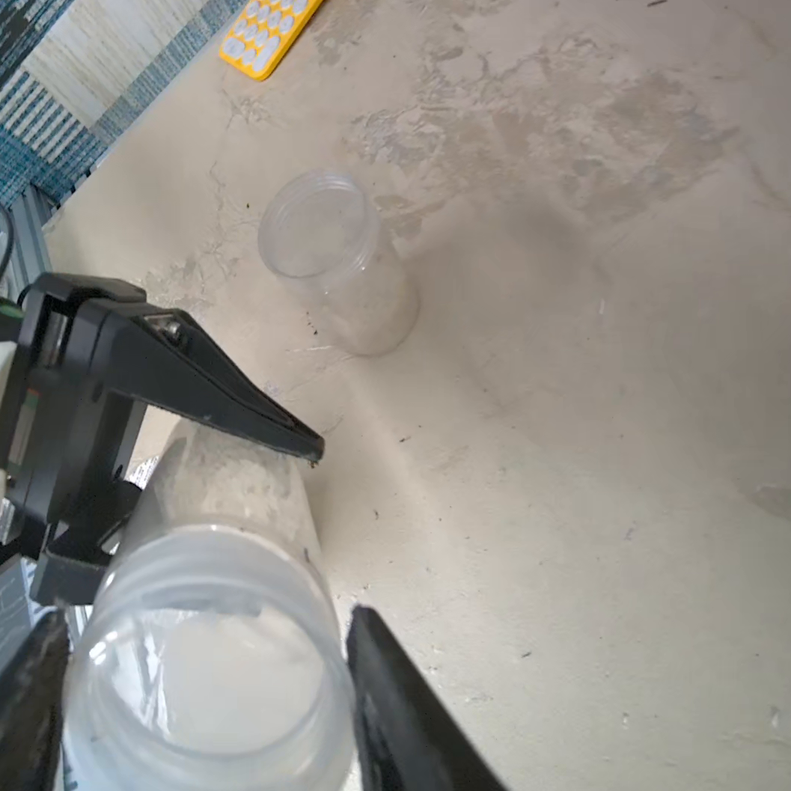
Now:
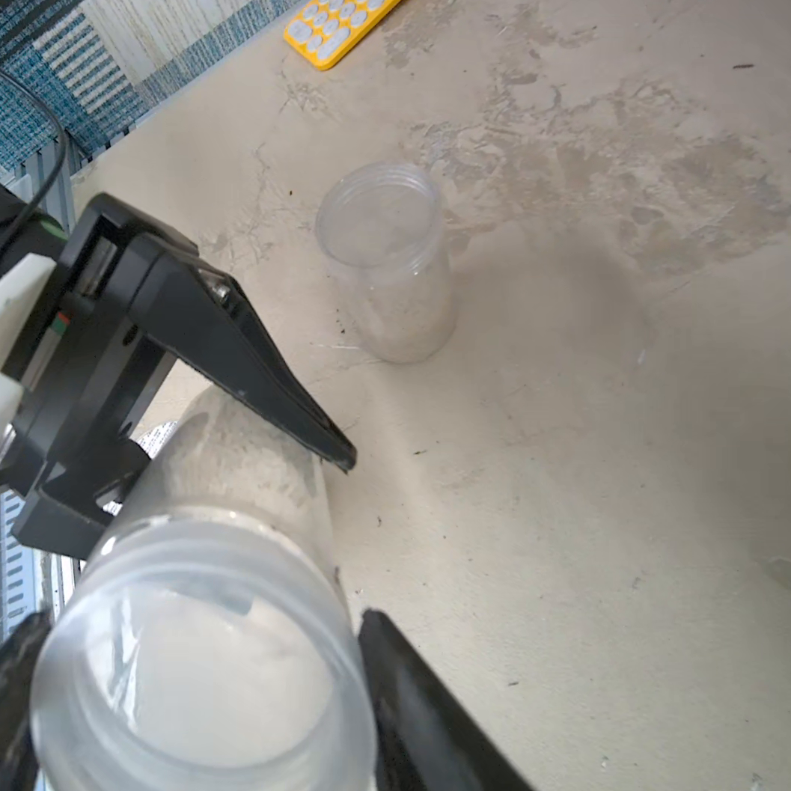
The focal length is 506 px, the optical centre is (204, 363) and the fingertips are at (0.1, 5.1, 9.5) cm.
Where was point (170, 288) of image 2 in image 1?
[121, 342]
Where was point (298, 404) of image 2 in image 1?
[261, 414]
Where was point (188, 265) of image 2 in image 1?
[133, 317]
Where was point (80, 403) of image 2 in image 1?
[66, 464]
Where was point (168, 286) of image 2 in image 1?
[119, 340]
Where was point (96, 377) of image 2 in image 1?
[75, 437]
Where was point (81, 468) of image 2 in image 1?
[82, 520]
